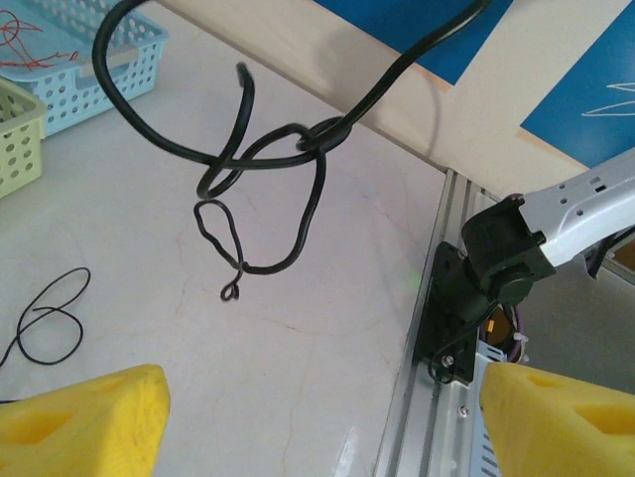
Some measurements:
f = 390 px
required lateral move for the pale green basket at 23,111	left
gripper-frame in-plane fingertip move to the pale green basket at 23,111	left 263 mm and up 25 mm
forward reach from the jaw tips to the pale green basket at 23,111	283 mm
